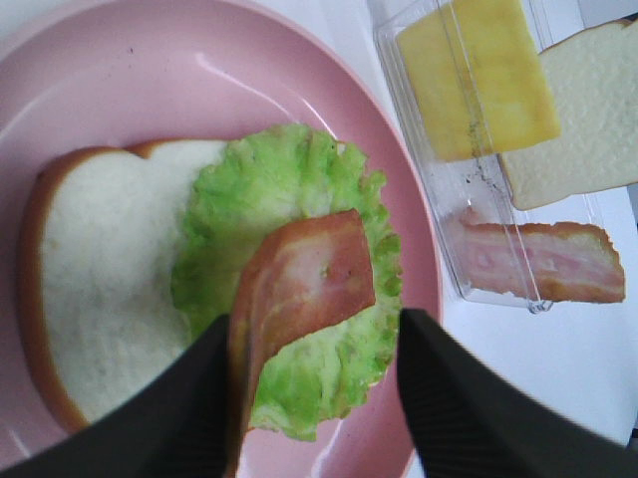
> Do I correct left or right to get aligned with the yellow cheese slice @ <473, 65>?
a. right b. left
a.
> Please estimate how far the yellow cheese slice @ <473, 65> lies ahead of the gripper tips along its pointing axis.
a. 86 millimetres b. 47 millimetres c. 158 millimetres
c.
